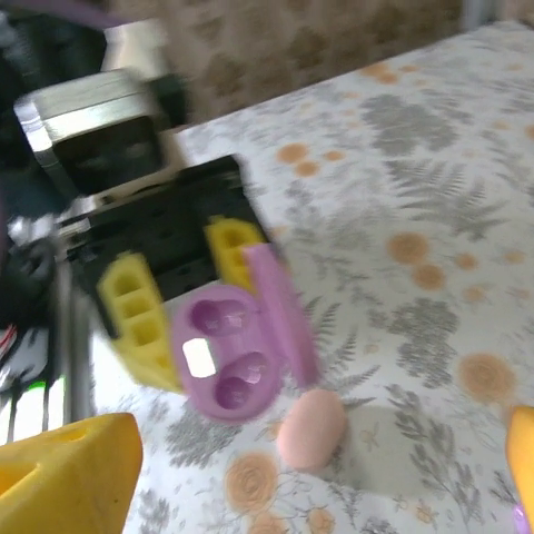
<question>I'd like to know the width of the pink pebble-shaped case. [millimetres] Return JSON.</question>
<answer>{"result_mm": 42}</answer>
<question>Measure the pink pebble-shaped case for me, longest side. [millimetres] Return JSON.</question>
<answer>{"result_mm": 60}</answer>
<question>Distance of the pink pebble-shaped case from the lens, in millimetres? Return JSON.</question>
<answer>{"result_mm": 308}</answer>
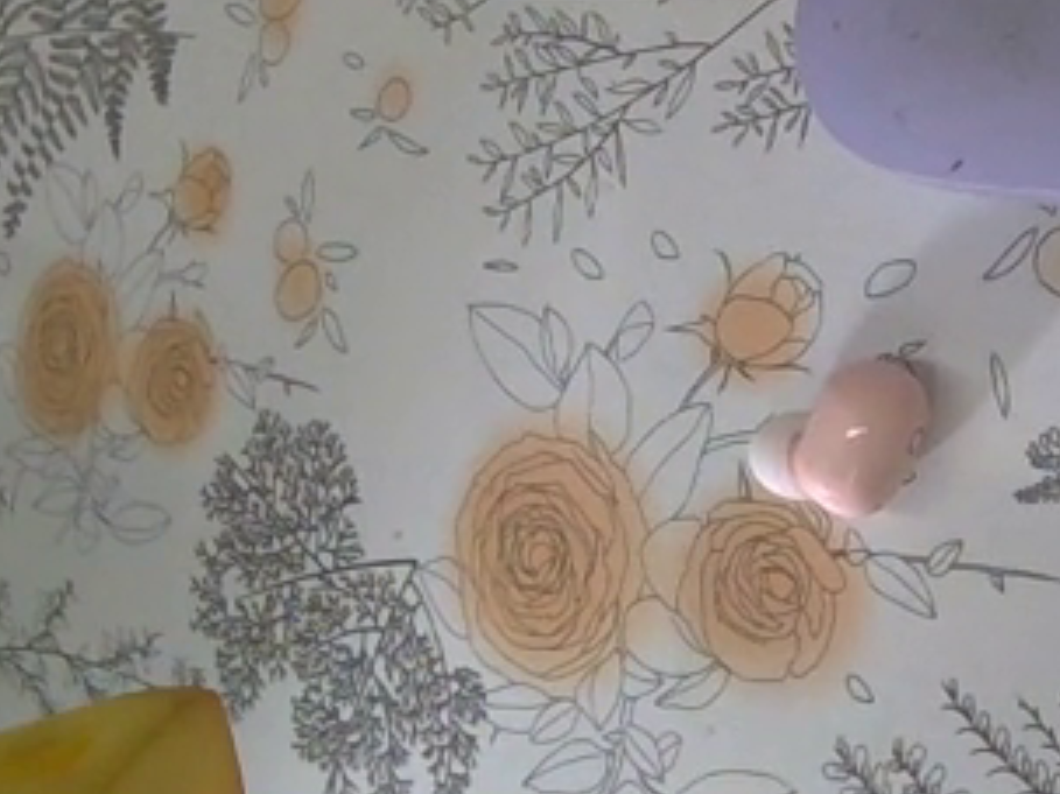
<question>I'd like to know the width of the pink earbud. [millimetres] Return JSON.</question>
<answer>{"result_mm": 16}</answer>
<question>Measure the pink earbud for me, longest side. [millimetres] Return JSON.</question>
<answer>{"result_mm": 25}</answer>
<question>Distance of the pink earbud from the lens, in millimetres? Return JSON.</question>
<answer>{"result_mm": 179}</answer>
